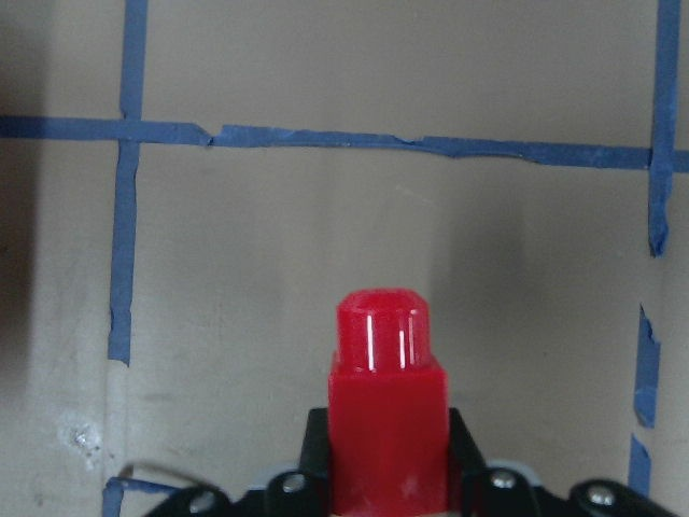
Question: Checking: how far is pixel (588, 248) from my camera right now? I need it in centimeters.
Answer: 22.2 centimeters

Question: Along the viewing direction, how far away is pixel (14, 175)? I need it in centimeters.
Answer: 22.5 centimeters

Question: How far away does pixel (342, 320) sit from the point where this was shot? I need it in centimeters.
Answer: 14.0 centimeters

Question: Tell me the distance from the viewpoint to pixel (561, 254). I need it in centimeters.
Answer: 22.2 centimeters

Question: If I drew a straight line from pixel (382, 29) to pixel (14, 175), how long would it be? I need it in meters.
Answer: 0.177 meters

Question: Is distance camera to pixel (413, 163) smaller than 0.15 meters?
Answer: no

